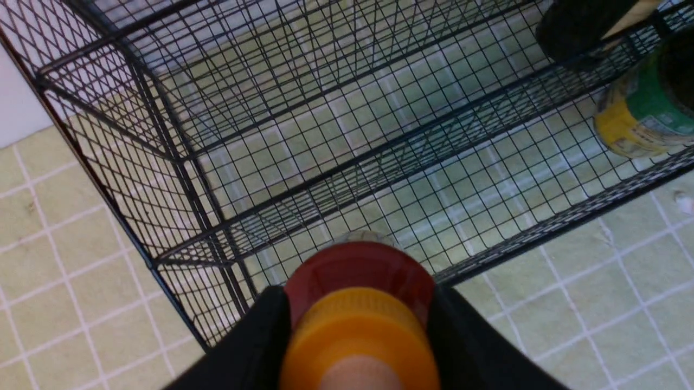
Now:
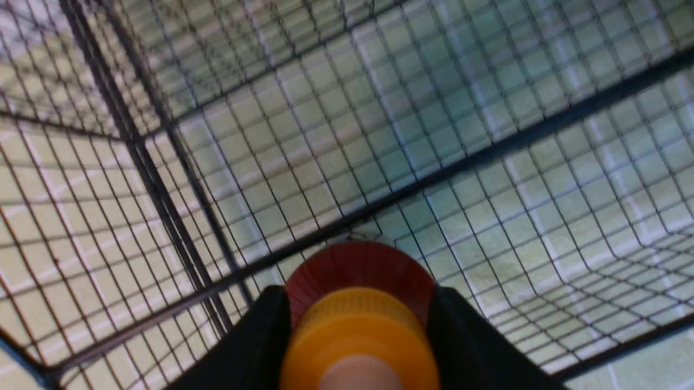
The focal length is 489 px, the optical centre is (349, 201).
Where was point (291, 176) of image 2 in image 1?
[284, 184]
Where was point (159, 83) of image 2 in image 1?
[194, 122]
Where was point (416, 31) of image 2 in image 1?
[367, 98]
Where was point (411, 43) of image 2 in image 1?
[365, 104]
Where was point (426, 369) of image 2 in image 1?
on the gripper
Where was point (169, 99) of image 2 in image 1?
[201, 133]
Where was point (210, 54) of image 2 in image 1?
[230, 104]
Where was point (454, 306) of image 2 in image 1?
on the gripper
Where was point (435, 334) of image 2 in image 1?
on the gripper
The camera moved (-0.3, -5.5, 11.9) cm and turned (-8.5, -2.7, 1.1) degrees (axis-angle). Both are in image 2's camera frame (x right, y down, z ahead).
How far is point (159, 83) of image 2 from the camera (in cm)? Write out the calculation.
Same point in image 1: (194, 122)
Lens distortion: small
Corrected for the turn = (194, 122) rotated by (8.5, 2.7, -1.1) degrees = (212, 50)
Parallax in x = 212 - 159 = 53 px
Pixels from centre = 212 - 349 = -137 px
Depth = (focal length * move right - pixels from centre * move ahead) / parallax = (489 * (-0.3) - (-137) * 11.9) / 53 = (-146.7 - (-1630.3)) / 53 = 1483.6 / 53 = 28.0 cm
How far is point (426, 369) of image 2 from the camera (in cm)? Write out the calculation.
Same point in image 1: it moves with the camera, so can't triangulate
Estimated depth ~ 8.9 cm
